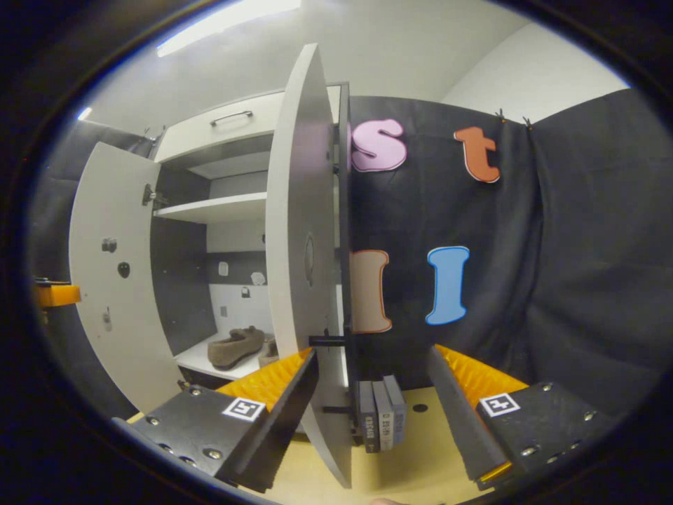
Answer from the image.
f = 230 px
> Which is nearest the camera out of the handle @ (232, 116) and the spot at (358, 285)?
handle @ (232, 116)
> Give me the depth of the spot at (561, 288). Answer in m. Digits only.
0.463
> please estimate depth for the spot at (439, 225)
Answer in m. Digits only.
0.642
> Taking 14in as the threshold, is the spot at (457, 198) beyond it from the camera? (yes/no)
Yes.
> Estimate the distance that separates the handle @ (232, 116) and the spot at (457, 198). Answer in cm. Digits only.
70.0
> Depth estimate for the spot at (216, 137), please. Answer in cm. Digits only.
39.0
